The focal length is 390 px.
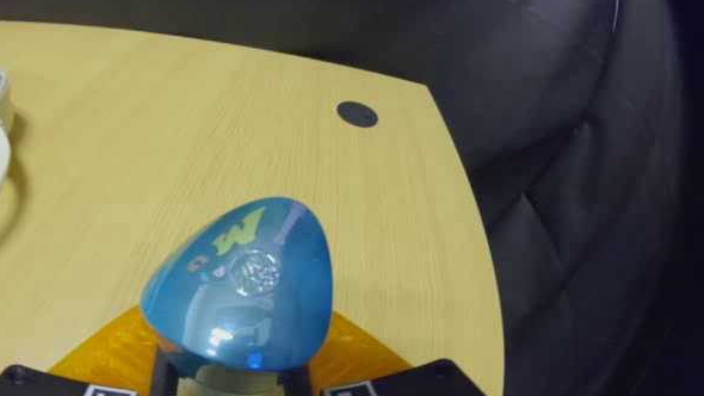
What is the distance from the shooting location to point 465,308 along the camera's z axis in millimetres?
310

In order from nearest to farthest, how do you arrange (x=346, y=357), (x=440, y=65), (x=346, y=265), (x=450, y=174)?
(x=346, y=357), (x=346, y=265), (x=450, y=174), (x=440, y=65)

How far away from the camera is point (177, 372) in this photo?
0.305 feet

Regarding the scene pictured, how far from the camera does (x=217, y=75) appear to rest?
446 mm

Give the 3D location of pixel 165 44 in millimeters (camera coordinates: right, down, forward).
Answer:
(-256, -251, 473)

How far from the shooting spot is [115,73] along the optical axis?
39.3 centimetres

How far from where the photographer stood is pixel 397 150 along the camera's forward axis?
0.43 metres

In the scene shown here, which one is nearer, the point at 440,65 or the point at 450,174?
the point at 450,174

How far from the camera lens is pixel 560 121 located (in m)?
0.73

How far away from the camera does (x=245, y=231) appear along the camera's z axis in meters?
0.09

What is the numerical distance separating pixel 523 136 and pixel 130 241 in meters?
0.75

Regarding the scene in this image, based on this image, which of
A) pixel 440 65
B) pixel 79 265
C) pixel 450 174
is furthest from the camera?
pixel 440 65

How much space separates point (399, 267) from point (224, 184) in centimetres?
16.9

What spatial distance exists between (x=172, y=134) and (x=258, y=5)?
0.32 m

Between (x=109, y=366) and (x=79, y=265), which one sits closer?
(x=109, y=366)

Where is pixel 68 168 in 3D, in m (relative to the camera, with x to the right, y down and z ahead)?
(-0.245, -0.025, 0.277)

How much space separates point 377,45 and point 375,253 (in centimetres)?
42.4

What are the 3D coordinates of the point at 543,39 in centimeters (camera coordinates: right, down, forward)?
(36.4, -28.6, 58.6)

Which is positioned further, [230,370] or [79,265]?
[79,265]

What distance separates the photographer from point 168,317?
7.8 cm

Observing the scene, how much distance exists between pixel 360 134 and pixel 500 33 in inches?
14.31

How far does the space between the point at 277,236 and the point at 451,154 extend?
1.304ft

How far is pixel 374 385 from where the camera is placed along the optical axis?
0.273ft
